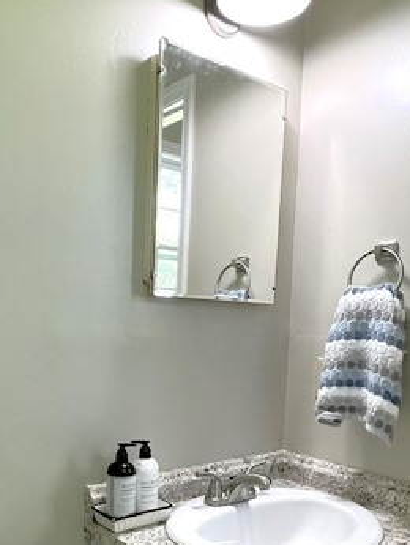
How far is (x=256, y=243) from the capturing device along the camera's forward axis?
1499mm

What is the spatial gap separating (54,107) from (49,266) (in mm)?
322

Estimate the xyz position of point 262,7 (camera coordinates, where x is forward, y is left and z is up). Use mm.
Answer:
(1400, -125, 586)

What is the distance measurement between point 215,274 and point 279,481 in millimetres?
619

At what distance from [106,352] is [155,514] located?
14.9 inches

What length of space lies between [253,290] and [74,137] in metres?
0.59

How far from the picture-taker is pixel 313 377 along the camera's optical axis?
4.95 ft

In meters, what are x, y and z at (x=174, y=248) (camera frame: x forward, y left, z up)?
(1.30, 0.08, 0.04)

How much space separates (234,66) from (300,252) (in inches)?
20.0

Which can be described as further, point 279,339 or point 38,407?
point 279,339

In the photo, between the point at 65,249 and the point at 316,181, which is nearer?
the point at 65,249

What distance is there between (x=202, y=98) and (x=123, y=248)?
16.5 inches

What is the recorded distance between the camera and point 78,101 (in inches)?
47.5

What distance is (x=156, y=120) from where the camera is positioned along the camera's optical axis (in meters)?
1.28

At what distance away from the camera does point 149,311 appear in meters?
1.27

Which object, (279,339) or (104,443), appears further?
(279,339)

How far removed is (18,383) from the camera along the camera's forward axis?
1052mm

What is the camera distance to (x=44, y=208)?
44.3 inches

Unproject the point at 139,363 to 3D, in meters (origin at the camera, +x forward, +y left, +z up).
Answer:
(1.24, 0.16, -0.22)

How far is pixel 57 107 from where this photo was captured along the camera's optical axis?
1.17m

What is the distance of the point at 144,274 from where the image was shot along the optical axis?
4.12 ft
